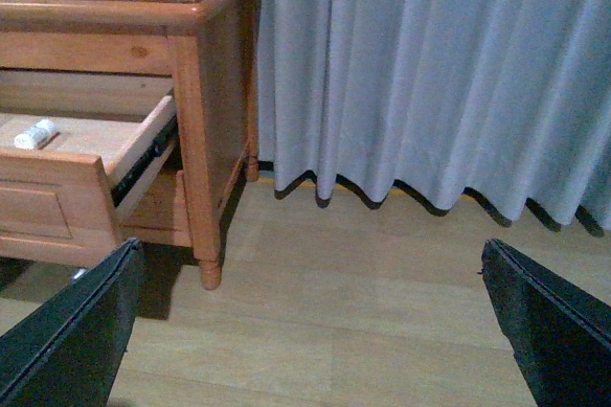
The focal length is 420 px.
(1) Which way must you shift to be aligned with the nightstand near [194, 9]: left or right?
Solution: left
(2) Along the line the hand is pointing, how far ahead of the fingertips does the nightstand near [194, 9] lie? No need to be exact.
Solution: 42cm
